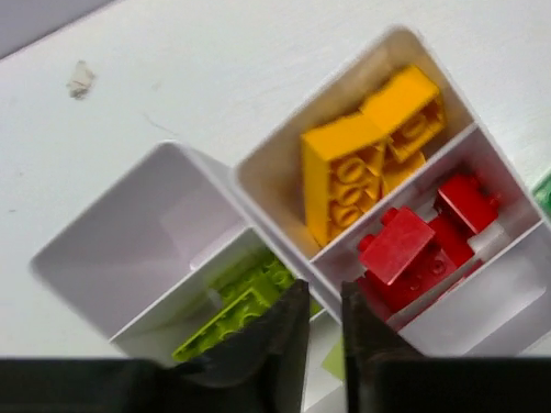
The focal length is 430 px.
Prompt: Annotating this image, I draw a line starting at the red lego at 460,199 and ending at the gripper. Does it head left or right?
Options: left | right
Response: left

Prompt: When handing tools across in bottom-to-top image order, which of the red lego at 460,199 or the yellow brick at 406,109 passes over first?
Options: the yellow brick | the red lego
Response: the red lego

